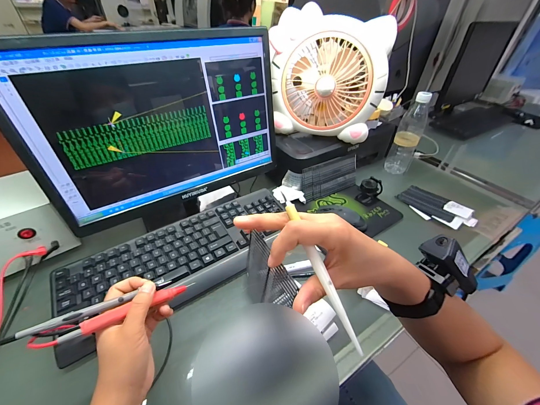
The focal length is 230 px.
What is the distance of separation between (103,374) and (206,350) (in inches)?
5.23

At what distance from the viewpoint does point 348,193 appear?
64.4 cm

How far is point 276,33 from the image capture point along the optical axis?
0.492 meters

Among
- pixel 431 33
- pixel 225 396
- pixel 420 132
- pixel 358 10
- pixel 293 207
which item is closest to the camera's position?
pixel 293 207

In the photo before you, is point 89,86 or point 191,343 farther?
point 89,86

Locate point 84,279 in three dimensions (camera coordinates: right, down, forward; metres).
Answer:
(-0.302, 0.125, 0.379)

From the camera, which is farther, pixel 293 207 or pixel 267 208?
pixel 267 208

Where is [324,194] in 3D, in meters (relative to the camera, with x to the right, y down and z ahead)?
(0.146, -0.022, 0.621)

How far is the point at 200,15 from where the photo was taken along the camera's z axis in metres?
2.066

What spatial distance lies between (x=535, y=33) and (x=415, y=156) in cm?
143.3

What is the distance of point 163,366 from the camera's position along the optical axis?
32.2 centimetres

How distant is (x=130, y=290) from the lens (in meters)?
0.293

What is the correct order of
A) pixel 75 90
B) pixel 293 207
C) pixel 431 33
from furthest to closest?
pixel 431 33 → pixel 75 90 → pixel 293 207

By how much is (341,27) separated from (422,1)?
159.4 cm

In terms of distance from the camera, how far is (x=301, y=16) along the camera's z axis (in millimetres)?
465

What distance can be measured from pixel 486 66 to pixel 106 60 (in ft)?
4.929

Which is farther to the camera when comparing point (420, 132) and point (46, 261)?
point (420, 132)

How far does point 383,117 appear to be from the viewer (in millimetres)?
776

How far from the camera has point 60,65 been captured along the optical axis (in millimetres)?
320

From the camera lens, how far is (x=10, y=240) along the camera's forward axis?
38.8 cm

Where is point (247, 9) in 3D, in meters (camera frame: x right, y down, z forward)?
(-0.131, -1.153, 1.380)

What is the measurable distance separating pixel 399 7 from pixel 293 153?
2.103 ft

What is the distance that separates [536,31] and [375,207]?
182.0 cm
